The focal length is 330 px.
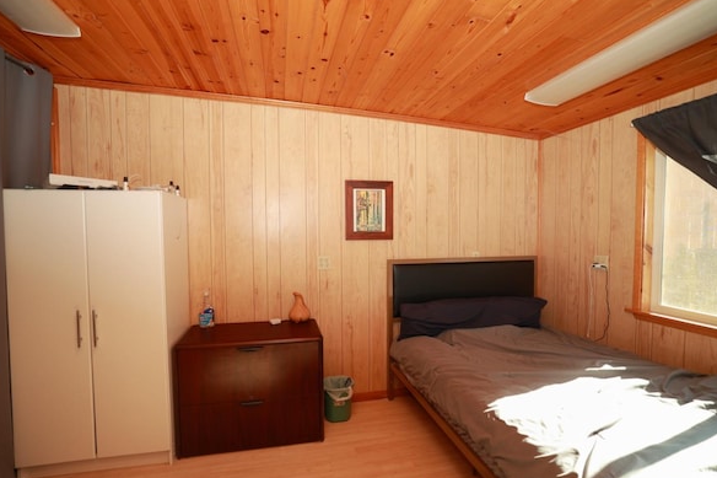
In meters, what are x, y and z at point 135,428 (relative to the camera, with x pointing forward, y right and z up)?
(1.90, -1.33, -1.13)

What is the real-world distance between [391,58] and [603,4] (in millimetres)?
955

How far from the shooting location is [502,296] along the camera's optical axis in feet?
9.77

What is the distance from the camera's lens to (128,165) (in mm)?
2284

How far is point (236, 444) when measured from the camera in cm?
208

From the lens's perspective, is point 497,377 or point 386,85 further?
point 386,85

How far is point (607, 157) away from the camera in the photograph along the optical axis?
2607 mm

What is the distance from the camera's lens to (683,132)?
2.05 m

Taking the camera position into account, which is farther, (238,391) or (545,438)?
(238,391)

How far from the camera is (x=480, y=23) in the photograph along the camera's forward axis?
5.13 feet

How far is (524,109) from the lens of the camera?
2589 mm

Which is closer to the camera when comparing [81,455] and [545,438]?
[545,438]

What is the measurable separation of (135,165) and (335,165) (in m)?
1.45

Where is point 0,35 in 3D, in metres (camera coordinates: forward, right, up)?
(1.65, -1.85, 1.05)

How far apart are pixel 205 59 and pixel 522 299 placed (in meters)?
2.93

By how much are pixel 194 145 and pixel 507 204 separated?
2.73m

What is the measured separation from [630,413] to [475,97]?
203cm

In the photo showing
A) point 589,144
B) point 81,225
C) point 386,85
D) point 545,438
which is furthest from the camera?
point 589,144

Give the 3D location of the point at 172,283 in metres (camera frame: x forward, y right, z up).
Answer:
(2.05, -1.19, -0.28)

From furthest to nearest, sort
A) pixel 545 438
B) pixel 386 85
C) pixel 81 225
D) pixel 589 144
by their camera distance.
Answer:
pixel 589 144
pixel 386 85
pixel 81 225
pixel 545 438

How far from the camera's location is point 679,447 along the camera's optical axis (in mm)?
1194

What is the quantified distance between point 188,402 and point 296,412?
684 mm

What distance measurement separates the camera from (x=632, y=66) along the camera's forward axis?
179cm
